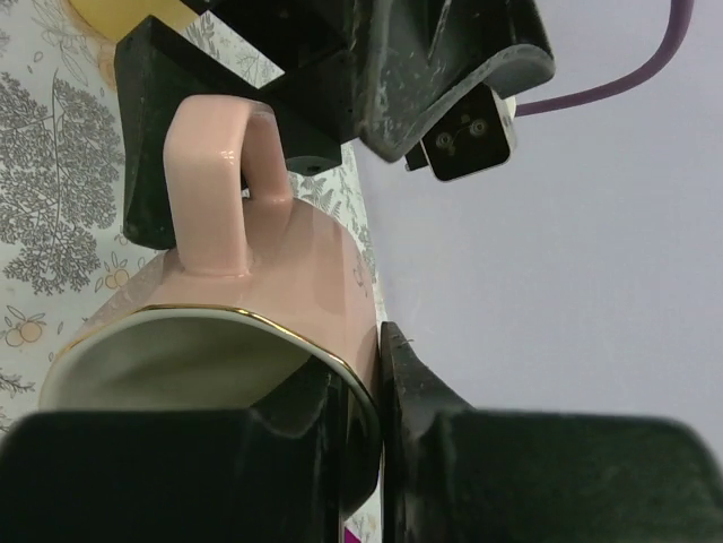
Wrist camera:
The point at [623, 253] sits 20 inches from the camera.
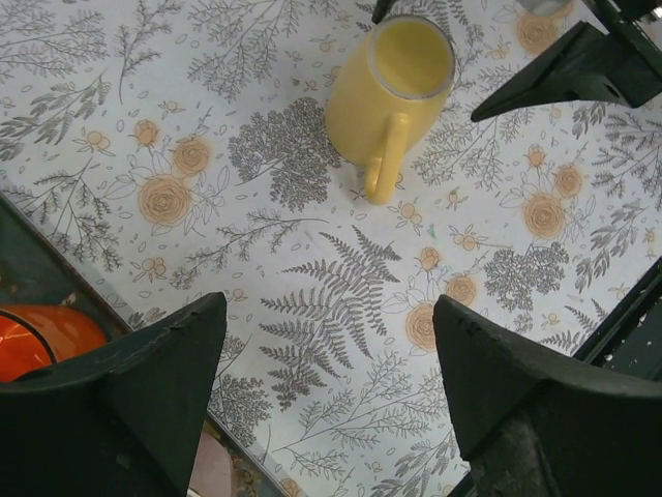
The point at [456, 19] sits 14 inches from the camera.
